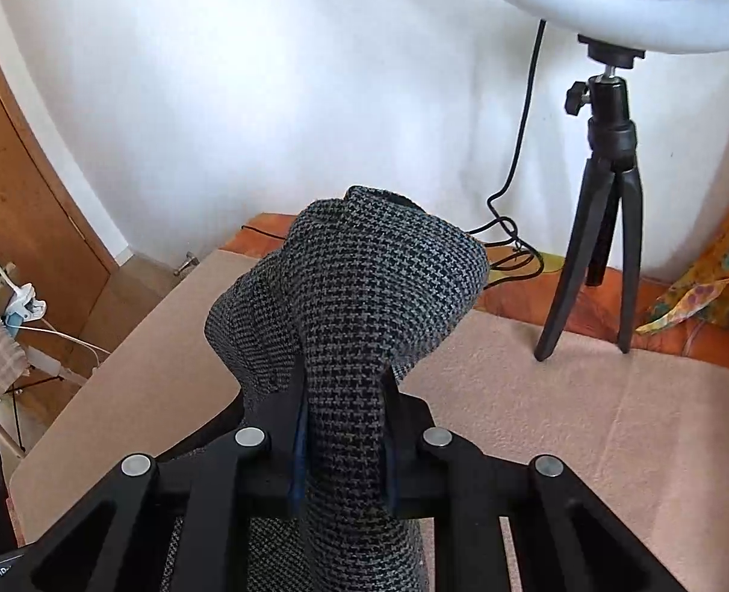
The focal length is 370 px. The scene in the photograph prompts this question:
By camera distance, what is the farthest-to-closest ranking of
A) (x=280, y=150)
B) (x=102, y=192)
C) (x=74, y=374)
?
(x=102, y=192), (x=74, y=374), (x=280, y=150)

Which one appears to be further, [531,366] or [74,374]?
[74,374]

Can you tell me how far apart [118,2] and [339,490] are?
0.664 metres

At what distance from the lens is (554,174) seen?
0.272 metres

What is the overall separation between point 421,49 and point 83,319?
5.550ft

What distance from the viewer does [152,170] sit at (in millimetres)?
700

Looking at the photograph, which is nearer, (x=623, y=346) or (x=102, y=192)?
(x=623, y=346)

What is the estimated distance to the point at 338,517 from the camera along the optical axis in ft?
0.283

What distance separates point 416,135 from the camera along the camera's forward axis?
31.9cm

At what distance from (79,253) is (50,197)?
29.4 centimetres

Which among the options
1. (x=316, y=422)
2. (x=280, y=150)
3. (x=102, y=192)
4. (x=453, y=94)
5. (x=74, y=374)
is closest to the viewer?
(x=316, y=422)

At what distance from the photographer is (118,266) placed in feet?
4.996

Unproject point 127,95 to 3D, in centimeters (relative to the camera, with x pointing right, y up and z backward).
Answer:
(-44.5, 37.7, -52.4)

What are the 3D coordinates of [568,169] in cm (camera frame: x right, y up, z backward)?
(17.0, 10.0, -26.1)

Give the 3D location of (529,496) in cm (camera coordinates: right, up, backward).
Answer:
(3.6, -4.3, -6.6)

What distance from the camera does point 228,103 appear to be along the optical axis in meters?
0.410

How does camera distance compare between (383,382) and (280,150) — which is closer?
(383,382)

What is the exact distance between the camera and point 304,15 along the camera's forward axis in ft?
0.883

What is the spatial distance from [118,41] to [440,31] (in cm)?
54.9

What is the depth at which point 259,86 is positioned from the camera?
14.28 inches

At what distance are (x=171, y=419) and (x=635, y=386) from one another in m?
0.409

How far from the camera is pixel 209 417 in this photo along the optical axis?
310 millimetres
